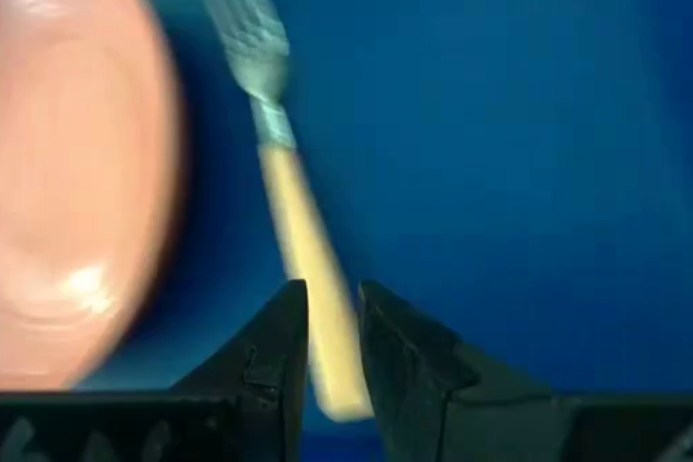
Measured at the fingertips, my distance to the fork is 7 cm.
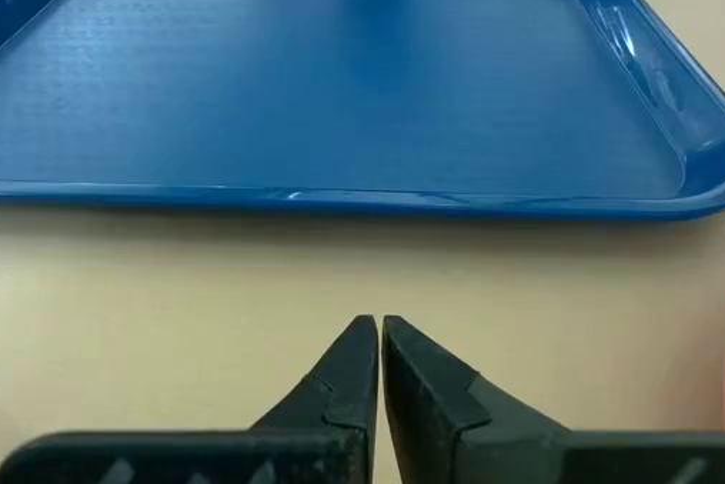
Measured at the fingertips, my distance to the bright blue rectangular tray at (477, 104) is 20 cm.
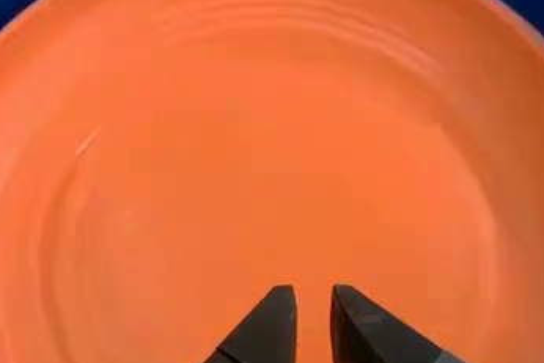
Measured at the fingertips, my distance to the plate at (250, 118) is 12 cm.
